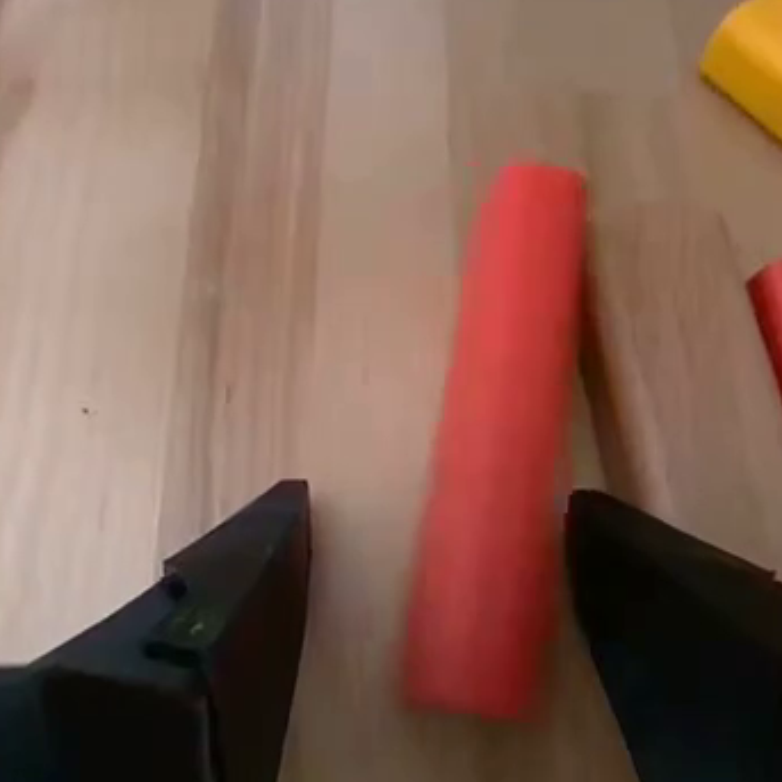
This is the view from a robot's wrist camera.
Q1. Shift needed to aim at the red block at (498, 441), excluding any forward motion (millimetres)? Tell me briefly.
A1. 7 millimeters to the right and 15 millimeters up.

